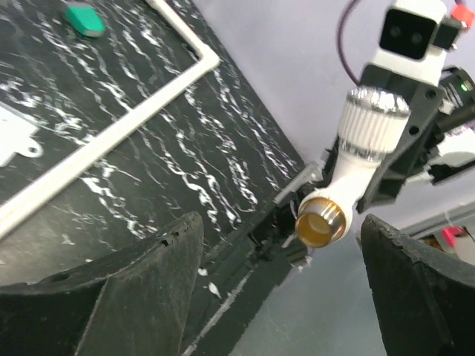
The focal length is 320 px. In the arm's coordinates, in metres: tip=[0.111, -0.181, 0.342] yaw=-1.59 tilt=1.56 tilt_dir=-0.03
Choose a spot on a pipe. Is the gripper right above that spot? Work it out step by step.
Pipe: pixel (8, 215)
Spot straight below the gripper: (43, 336)
Offset right in the image ≈ -0.081 m
Offset up in the image ≈ 0.101 m
Image right, in the arm's axes = (cos(yaw), sin(yaw)) = (cos(-1.59), sin(-1.59)) = (-0.019, -1.000)
Image up, in the arm's axes = (-sin(yaw), cos(yaw)) = (1.000, -0.019)
Move = offset right × image right + offset up × image up = -0.081 × (-0.019, -1.000) + 0.101 × (1.000, -0.019) = (0.103, 0.079) m
Goal = tip + move = (0.111, -0.181) + (0.103, 0.079) = (0.214, -0.102) m
Length of the move = √(0.103² + 0.079²) = 0.130 m
Lined up (within 0.02 m)? 0.130 ≥ 0.02, so no
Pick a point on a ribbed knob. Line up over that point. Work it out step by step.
Ribbed knob: pixel (375, 114)
Spot straight below the gripper: (43, 336)
Offset right in the image ≈ 0.028 m
Offset up in the image ≈ 0.062 m
Image right, in the arm's axes = (cos(yaw), sin(yaw)) = (cos(-1.59), sin(-1.59)) = (-0.019, -1.000)
Image up, in the arm's axes = (-sin(yaw), cos(yaw)) = (1.000, -0.019)
Move = offset right × image right + offset up × image up = 0.028 × (-0.019, -1.000) + 0.062 × (1.000, -0.019) = (0.061, -0.029) m
Goal = tip + move = (0.111, -0.181) + (0.061, -0.029) = (0.172, -0.210) m
Length of the move = √(0.061² + (-0.029)²) = 0.068 m
Already lined up (within 0.02 m)? 0.068 ≥ 0.02, so no
